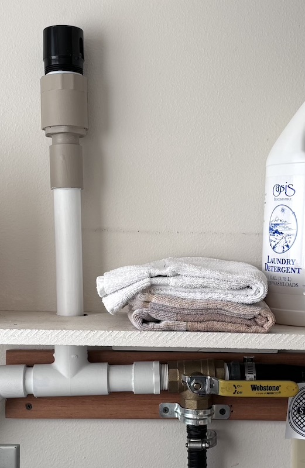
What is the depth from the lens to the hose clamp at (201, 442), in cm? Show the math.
Edges: (186, 439), (216, 439)
Real span across the line of sight: about 5.3 cm
Span in pixels = 216 - 186 = 30 px
Focal length: about 500 px
Distance = focal length * real span / span in pixels = 500 * 5.3 / 30 = 88.3 cm
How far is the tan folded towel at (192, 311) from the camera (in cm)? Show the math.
Edges: (128, 312), (274, 315)
Real span across the line of sight: about 21.8 cm
Span in pixels = sqrt((274 - 128)^2 + (315 - 312)^2) = 146 px
Distance = focal length * real span / span in pixels = 500 * 21.8 / 146 = 74.7 cm
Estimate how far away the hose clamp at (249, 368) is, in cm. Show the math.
Edges: (248, 355), (251, 381)
Real span across the line of sight: about 4.3 cm
Span in pixels = sqrt((251 - 248)^2 + (381 - 355)^2) = 26 px
Distance = focal length * real span / span in pixels = 500 * 4.3 / 26 = 82.7 cm
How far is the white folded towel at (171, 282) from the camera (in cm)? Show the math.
Edges: (96, 290), (265, 277)
Real span across the line of sight: about 25.8 cm
Span in pixels = sqrt((265 - 96)^2 + (290 - 277)^2) = 169 px
Distance = focal length * real span / span in pixels = 500 * 25.8 / 169 = 76.3 cm
